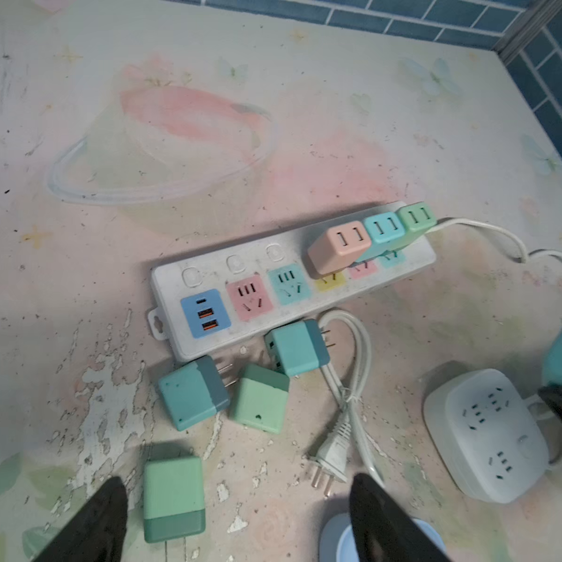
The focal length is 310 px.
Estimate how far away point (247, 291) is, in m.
0.283
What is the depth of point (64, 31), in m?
0.373
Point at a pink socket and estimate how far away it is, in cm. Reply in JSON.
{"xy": [249, 296], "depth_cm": 28.0}
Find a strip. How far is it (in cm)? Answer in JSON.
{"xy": [168, 292], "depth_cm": 26.2}
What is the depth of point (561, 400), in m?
0.154
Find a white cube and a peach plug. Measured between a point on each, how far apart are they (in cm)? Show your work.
White cube: at (489, 433), depth: about 29.4 cm
Peach plug: at (339, 246), depth: about 26.3 cm
Gap in the image plane: about 21.8 cm
Depth gap = 29.4 - 26.3 = 3.1 cm
Distance = sqrt(gap in the image plane^2 + depth gap^2) = sqrt(21.8^2 + 3.1^2) = 22.0 cm
